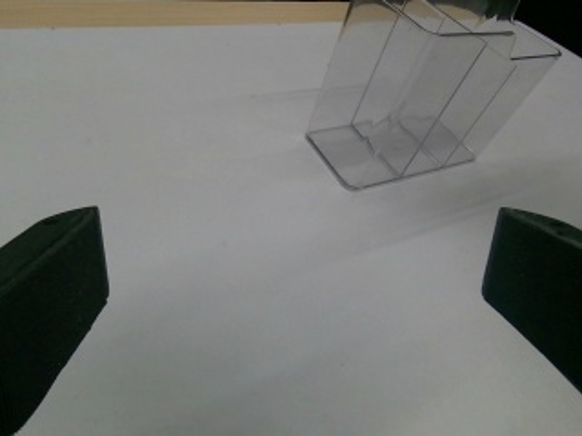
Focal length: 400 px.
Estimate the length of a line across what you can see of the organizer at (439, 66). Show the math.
Physical span ~ 13.0 cm
Opposite edges: (321, 94), (526, 94)
Apparent span = 526 - 321 = 205 px
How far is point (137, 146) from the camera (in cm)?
23.3
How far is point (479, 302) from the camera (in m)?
0.210
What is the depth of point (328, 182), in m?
0.248
